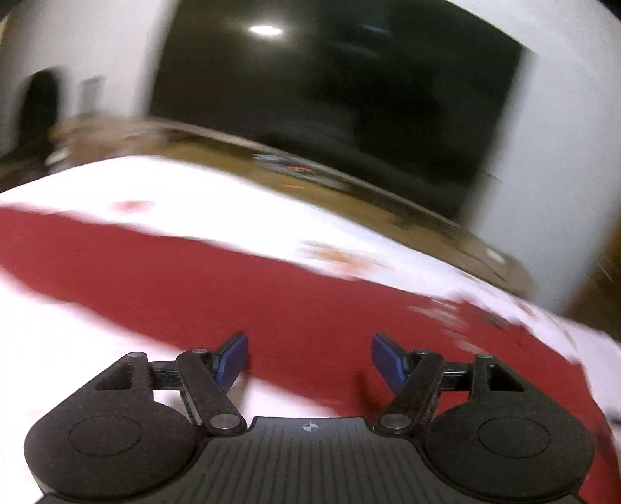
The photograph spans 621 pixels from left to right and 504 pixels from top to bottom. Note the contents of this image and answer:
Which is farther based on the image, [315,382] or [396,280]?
[396,280]

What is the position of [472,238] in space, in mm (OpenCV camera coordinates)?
(648, -119, 1051)

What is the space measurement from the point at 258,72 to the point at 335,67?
0.234 m

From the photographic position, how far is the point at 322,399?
162 millimetres

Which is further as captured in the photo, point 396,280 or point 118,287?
point 396,280

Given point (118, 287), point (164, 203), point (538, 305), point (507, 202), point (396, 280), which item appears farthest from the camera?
point (538, 305)

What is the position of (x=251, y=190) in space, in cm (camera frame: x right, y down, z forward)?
(-8.6, -11.0, 40.0)

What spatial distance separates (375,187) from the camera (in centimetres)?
85.9

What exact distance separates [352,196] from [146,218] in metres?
0.736

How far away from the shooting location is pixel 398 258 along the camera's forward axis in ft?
1.294

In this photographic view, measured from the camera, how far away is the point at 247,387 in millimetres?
153

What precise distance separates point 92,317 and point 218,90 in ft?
2.883

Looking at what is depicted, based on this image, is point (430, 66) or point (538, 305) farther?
point (538, 305)

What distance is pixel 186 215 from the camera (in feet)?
0.921

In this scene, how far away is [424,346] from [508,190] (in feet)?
3.708

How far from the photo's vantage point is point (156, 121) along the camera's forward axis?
33.04 inches

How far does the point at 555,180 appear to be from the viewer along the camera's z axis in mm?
918

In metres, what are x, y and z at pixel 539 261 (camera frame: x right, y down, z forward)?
(1.116, -0.034, 1.110)

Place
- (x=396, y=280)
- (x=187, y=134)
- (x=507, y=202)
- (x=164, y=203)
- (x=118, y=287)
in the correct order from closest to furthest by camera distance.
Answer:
(x=118, y=287)
(x=164, y=203)
(x=396, y=280)
(x=187, y=134)
(x=507, y=202)

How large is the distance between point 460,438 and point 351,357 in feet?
0.499

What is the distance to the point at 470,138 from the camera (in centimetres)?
71.8

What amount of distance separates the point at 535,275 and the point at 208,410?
158.0cm

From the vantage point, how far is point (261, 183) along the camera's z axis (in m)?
0.763
